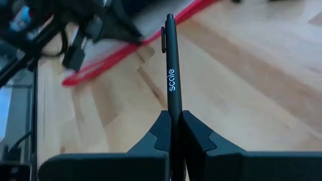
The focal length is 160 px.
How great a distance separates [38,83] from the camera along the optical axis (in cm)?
42.1

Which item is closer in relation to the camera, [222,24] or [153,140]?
[153,140]

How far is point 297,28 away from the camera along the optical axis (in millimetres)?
169

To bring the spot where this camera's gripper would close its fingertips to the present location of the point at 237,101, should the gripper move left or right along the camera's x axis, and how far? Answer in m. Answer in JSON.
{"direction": "right", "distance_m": 0.067}

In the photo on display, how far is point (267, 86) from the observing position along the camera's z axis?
15.8cm

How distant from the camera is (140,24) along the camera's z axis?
309mm

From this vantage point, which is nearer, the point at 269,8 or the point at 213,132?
the point at 213,132

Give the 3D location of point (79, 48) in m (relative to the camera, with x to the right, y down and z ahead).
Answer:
(-0.112, -0.059, 0.223)

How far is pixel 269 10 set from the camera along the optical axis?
0.195 m

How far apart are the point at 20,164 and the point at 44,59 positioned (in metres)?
0.325

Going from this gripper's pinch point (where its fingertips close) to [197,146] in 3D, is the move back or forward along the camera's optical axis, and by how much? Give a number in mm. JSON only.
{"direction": "back", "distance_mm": 44}

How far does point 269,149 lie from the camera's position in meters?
0.136

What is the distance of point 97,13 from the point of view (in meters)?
0.221

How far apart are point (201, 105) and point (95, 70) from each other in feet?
0.738

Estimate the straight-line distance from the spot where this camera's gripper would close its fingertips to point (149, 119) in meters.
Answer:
0.102

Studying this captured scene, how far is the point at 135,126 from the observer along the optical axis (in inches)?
8.35

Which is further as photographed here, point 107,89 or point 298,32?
point 107,89

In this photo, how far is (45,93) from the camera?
375mm

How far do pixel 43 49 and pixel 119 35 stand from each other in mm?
417

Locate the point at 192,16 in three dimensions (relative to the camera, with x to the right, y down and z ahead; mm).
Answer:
(50, -118, 255)

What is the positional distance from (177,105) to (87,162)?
0.075 metres

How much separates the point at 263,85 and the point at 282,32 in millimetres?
68

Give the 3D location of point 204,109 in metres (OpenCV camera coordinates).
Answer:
(0.048, 0.020, 0.178)

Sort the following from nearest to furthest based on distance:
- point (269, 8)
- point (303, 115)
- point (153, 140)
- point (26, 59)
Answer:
1. point (153, 140)
2. point (303, 115)
3. point (269, 8)
4. point (26, 59)

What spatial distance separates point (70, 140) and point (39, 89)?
0.740 feet

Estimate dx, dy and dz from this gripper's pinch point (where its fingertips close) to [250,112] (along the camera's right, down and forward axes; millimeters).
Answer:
(76, 2, 46)

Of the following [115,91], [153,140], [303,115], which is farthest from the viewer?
[115,91]
